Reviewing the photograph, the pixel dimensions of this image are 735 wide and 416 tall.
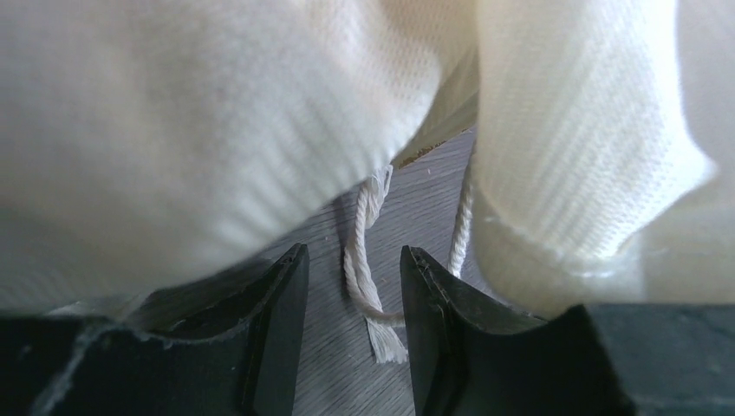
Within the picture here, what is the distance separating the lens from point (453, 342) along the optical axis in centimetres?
7.0

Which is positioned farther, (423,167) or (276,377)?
(423,167)

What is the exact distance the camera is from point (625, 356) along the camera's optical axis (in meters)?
0.032

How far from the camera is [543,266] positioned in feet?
0.212

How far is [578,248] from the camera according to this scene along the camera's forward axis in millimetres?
61

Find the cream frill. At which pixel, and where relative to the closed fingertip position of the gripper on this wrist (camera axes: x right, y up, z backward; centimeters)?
[571,146], offset (3.5, 2.8, 9.1)

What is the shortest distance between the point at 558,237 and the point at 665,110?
0.024m

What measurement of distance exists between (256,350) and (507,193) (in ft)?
0.180

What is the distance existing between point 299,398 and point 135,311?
68mm

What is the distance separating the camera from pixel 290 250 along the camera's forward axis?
0.459 ft

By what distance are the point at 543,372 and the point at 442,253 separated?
0.201m

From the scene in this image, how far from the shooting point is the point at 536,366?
4.5cm

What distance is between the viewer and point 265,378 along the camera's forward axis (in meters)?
0.077

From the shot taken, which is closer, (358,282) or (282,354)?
(282,354)

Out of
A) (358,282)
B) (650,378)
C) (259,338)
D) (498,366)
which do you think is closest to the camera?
(650,378)

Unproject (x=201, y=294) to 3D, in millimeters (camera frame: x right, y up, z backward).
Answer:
(-60, -31, -134)

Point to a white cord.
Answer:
(361, 269)

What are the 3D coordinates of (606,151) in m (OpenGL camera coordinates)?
(0.036, 0.009, -0.056)

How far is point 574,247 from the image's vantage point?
0.061 m
